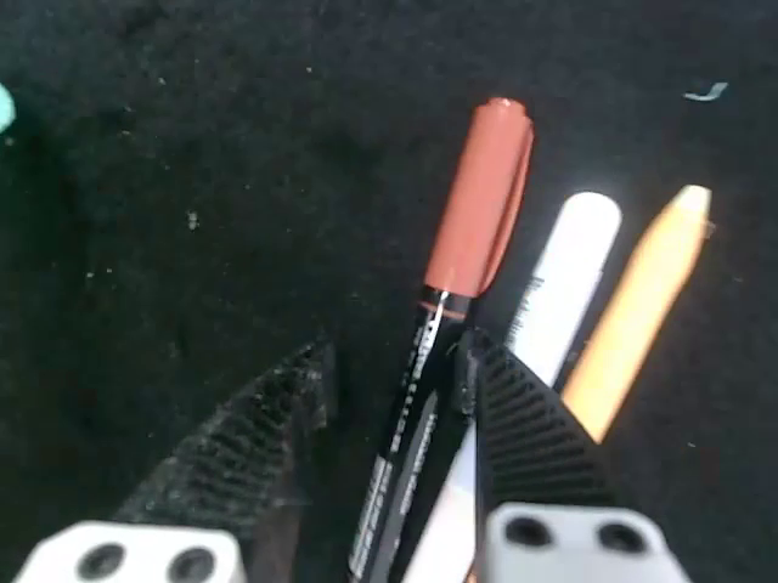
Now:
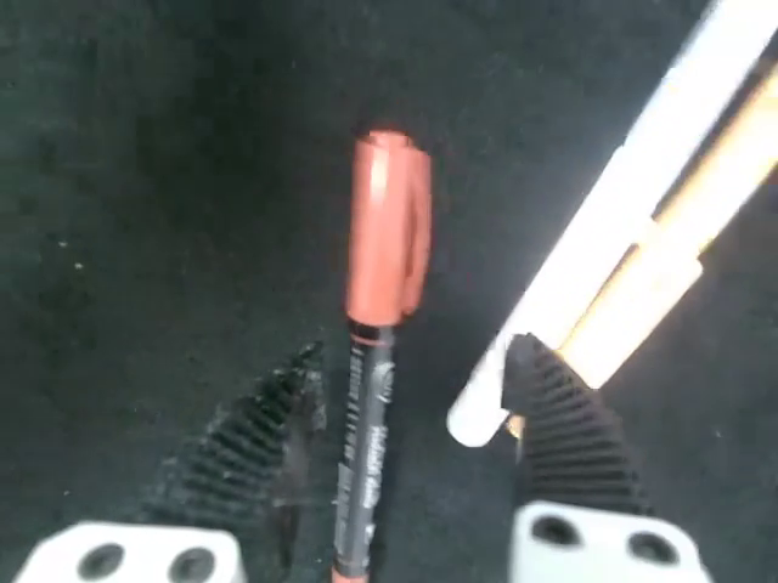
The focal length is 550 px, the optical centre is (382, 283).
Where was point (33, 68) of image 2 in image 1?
out of view
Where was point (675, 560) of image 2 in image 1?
on the gripper
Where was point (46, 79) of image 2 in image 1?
out of view
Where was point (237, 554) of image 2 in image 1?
on the gripper
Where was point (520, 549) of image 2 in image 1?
on the gripper
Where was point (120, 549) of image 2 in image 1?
on the gripper
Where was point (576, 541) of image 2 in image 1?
on the gripper
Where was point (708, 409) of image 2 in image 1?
out of view
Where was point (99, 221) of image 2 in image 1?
out of view
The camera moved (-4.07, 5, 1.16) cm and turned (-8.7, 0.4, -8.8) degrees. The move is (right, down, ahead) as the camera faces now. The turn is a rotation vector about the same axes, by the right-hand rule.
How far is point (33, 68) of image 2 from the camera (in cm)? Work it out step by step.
Match in image 1: out of view, so can't triangulate
Estimated depth ≈ 11.4 cm
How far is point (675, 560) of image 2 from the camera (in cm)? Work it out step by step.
Match in image 1: it moves with the camera, so can't triangulate
Estimated depth ≈ 7.0 cm
